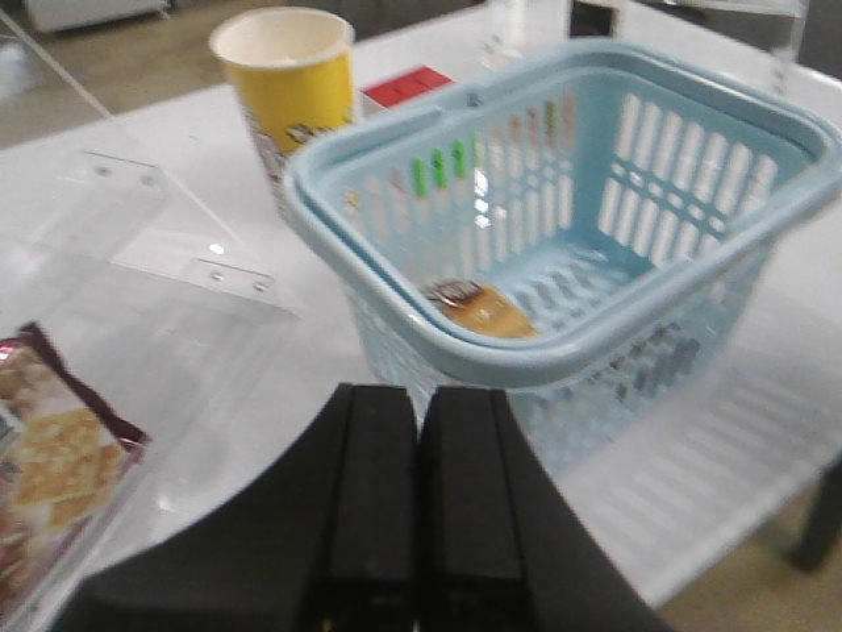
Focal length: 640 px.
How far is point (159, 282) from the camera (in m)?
0.60
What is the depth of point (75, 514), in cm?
40.7
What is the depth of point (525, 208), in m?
0.56
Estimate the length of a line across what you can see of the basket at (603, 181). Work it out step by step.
True span ≈ 26.4 cm
Edges: (501, 72), (679, 377)
Span in the image = √((679 - 501)² + (377 - 72)²) = 353 px
